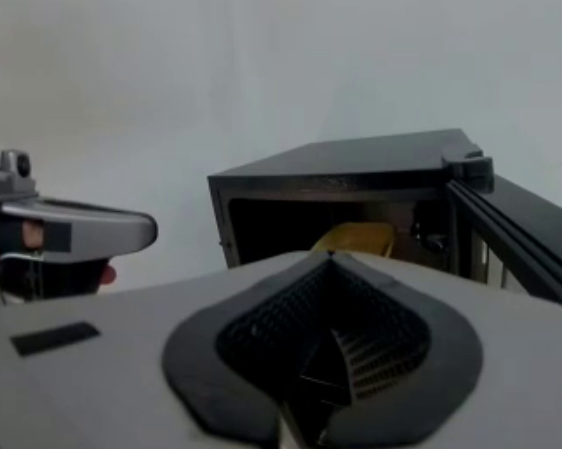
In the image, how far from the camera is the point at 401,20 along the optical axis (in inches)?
16.14

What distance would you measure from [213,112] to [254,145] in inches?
6.99

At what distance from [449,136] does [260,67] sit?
547mm

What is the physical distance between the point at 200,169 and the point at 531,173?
858 mm

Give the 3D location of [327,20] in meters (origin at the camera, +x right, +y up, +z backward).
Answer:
(0.099, 0.490, -0.498)

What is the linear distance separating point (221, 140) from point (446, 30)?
70.9cm

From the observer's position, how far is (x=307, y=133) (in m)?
0.664

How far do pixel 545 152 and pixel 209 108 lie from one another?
90.3 centimetres

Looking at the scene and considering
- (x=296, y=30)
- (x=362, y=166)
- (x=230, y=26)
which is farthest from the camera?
(x=230, y=26)

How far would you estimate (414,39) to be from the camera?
1.361ft

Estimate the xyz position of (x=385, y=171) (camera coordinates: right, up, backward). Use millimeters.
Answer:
(111, 53, -262)

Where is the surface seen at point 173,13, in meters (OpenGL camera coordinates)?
(-0.349, 0.571, -0.586)

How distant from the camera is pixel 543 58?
283 millimetres

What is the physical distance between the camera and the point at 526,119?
362 millimetres

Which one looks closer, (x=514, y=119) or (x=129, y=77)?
(x=514, y=119)

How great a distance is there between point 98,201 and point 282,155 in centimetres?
43.4

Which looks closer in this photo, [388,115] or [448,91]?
[448,91]

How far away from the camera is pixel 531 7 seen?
9.61 inches

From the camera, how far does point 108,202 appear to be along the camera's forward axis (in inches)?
23.29

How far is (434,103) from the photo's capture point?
0.460 metres

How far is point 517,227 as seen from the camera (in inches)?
4.20

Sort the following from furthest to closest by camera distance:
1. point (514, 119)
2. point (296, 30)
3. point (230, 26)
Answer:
point (230, 26) → point (296, 30) → point (514, 119)
